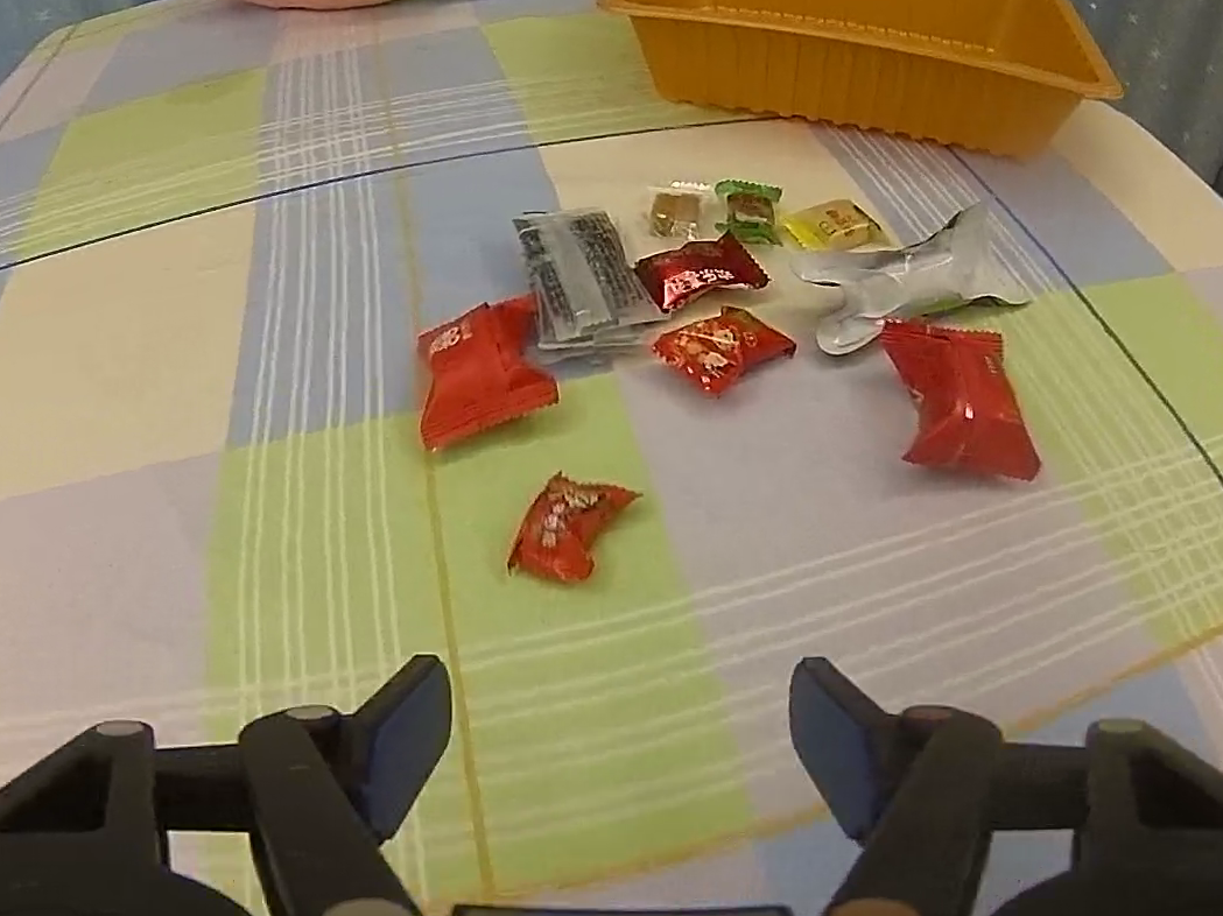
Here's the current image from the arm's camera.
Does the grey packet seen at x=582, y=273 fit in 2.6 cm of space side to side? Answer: no
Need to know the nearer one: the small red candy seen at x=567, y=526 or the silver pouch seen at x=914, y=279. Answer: the small red candy
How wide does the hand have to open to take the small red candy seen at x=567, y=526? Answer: 2.4 cm
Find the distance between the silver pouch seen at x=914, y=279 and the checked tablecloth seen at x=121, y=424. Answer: 32.3 cm
